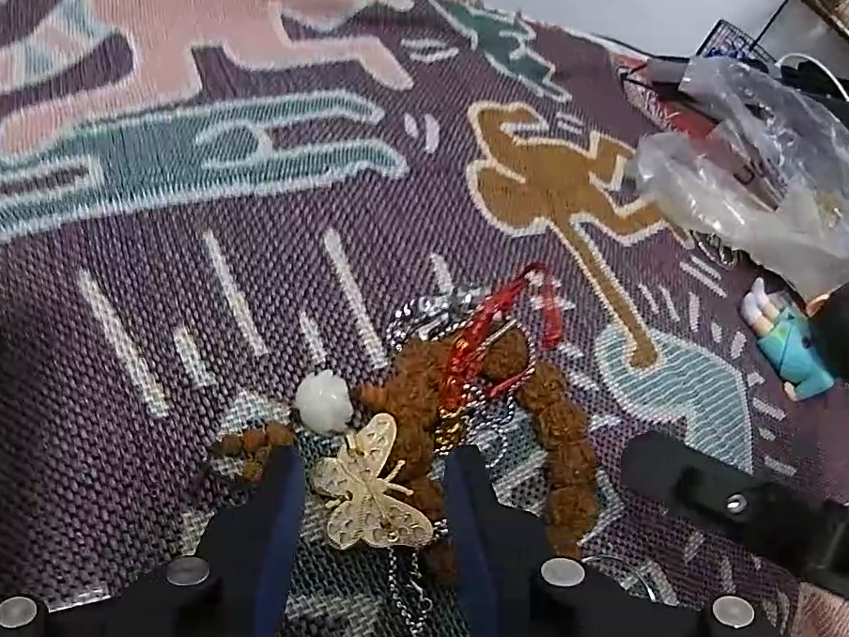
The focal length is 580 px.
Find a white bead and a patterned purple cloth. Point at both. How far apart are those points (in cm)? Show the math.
White bead: pixel (326, 407), depth ≈ 16.8 cm
Patterned purple cloth: pixel (206, 165), depth ≈ 22.4 cm
Difference across the image ≈ 10.3 cm
Depth difference = 22.4 - 16.8 = 5.6 cm
Total distance = √(difference across the image² + depth difference²) = √(10.3² + 5.6²) = 11.7 cm
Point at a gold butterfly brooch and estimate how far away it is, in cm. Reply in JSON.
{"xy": [347, 479], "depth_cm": 16.2}
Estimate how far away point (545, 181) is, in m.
0.306
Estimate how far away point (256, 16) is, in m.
0.305
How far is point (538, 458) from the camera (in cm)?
19.8
